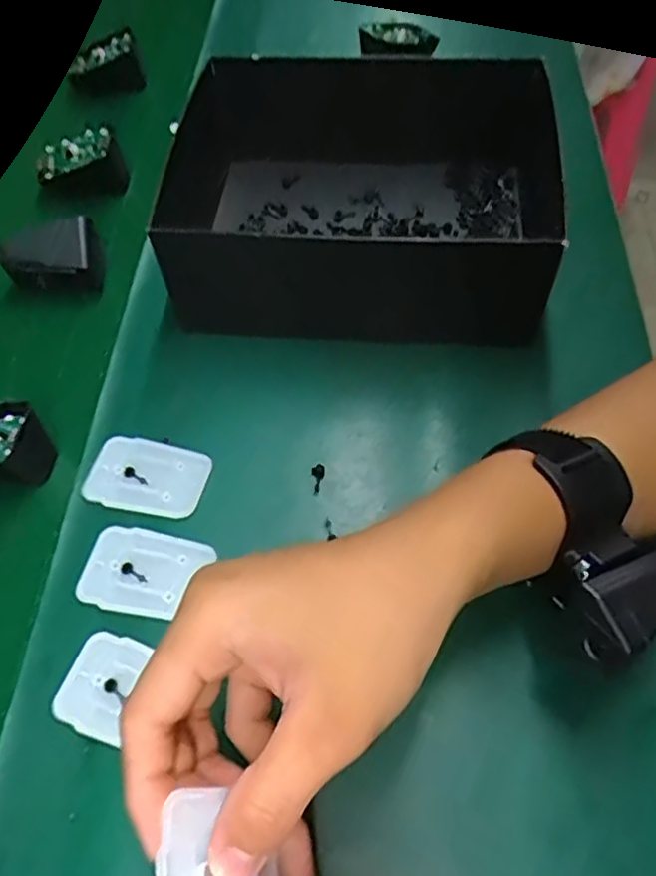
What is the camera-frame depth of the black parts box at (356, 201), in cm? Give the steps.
Opposite edges: (153, 206), (564, 206)
Actual size across the line of sight ≈ 27.2 cm
Size in the image = 564 − 153 = 411 px
Focal length ≈ 660 px
Distance from the camera = focal length × actual size / size in the image = 660 × 27.2 / 411 = 43.7 cm
